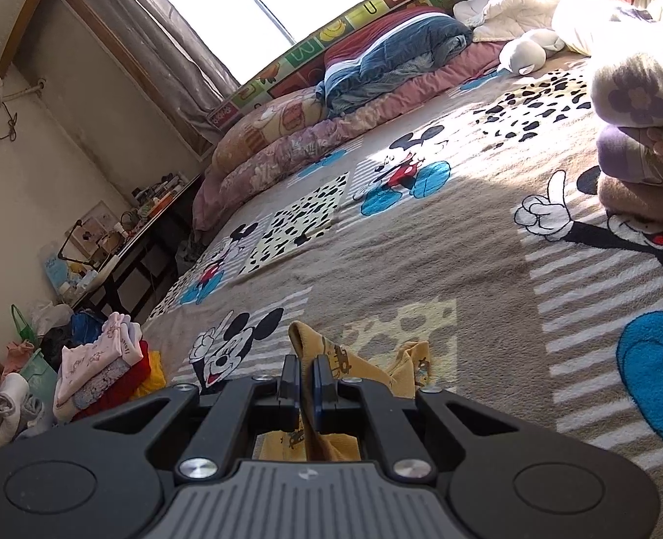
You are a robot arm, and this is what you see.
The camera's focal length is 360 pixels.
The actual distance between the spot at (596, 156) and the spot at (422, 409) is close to 18 in.
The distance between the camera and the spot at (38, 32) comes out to 56 in.
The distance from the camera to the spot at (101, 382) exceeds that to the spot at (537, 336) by 10 in.
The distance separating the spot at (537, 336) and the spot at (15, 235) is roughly 88 in.
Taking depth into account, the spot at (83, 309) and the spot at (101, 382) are 47 in apart.
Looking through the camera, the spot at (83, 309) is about 56 in away.
